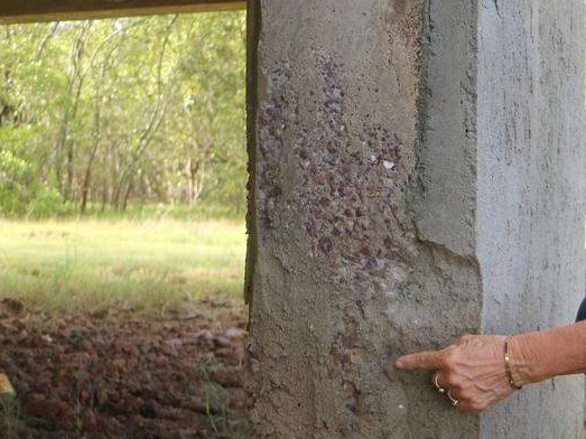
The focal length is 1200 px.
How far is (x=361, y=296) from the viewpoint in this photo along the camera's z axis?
2.50 meters

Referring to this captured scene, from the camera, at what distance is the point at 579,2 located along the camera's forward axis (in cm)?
335

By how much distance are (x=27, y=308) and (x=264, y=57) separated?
4.93 metres

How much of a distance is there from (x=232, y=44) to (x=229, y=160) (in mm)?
2155

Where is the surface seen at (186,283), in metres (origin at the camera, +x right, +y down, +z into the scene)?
(-0.74, 0.46, 8.65)

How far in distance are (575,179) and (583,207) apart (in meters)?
0.28

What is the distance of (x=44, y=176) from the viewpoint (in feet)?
70.7

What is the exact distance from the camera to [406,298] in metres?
2.48

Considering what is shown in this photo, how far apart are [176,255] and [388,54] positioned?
29.2 ft

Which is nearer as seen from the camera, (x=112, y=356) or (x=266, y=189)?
(x=266, y=189)

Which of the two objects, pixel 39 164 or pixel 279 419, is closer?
pixel 279 419

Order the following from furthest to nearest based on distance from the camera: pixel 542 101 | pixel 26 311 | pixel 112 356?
pixel 26 311, pixel 112 356, pixel 542 101

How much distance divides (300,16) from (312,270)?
0.54m

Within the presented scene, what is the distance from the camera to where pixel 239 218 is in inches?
757

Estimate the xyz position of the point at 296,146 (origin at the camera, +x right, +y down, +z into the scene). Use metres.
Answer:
(0.01, -0.16, 2.57)

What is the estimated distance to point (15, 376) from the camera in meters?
4.85

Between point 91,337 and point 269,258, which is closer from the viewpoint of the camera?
point 269,258

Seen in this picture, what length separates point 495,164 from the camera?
2506 millimetres

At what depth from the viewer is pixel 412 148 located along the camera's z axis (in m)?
2.46

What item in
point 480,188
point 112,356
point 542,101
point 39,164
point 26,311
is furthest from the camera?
point 39,164

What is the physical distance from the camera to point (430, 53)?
2.44 meters

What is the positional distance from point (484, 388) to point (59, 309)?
16.9 ft

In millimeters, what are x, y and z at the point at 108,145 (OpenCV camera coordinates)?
(-3362, -1368, 22676)
